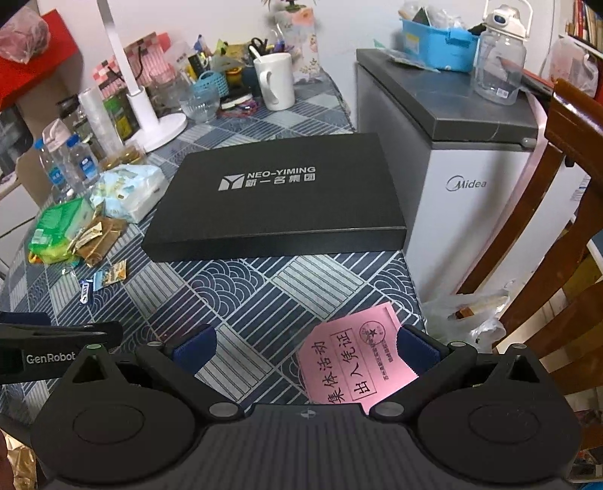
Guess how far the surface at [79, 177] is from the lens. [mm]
458 millimetres

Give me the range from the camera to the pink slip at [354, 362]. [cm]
24.4 centimetres

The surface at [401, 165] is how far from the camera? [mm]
569 millimetres

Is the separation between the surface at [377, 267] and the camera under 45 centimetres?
yes

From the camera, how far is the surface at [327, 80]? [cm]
65.3 centimetres

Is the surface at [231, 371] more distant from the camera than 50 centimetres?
no

